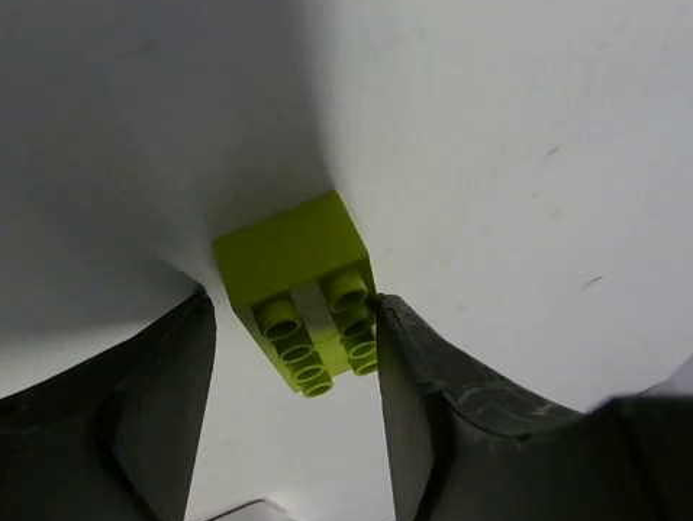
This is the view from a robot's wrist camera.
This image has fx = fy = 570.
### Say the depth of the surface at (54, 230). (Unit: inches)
Roughly 4.1 inches.

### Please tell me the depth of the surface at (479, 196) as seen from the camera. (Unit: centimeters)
Maybe 15.6 centimeters.

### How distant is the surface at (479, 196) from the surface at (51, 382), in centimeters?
Around 11.4 centimeters, point to point.

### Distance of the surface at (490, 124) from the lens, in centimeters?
I'd say 13.1 centimeters.

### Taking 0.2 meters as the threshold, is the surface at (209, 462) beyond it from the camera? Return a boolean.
True

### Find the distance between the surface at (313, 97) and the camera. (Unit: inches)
It's roughly 4.1 inches from the lens.

